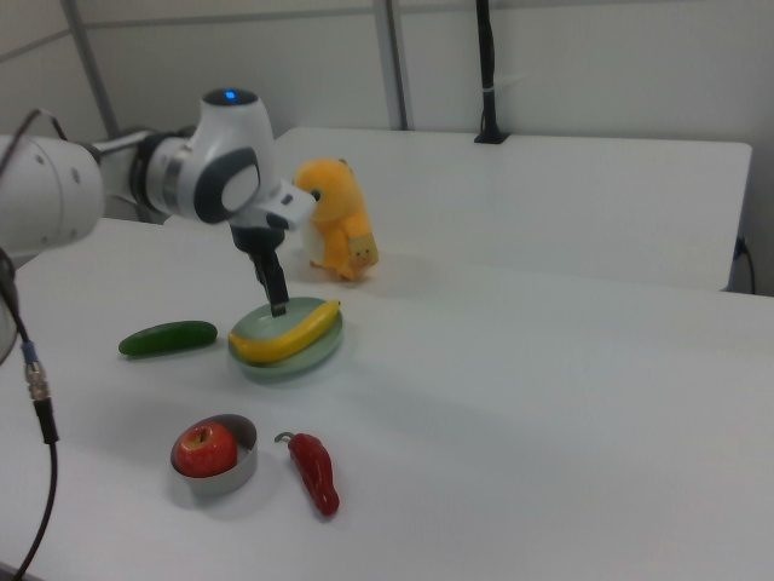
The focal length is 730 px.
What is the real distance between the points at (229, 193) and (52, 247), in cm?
24.6
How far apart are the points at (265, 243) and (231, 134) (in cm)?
18.9
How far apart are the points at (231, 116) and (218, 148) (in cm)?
4.4
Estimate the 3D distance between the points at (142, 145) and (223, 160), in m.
0.107
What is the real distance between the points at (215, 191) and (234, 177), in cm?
3.0
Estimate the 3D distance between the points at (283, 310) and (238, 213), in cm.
18.0
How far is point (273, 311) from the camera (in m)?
1.106
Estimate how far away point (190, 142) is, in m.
0.885
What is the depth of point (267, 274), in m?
1.036
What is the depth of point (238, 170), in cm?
88.6
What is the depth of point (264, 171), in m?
0.963
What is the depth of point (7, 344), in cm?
57.2
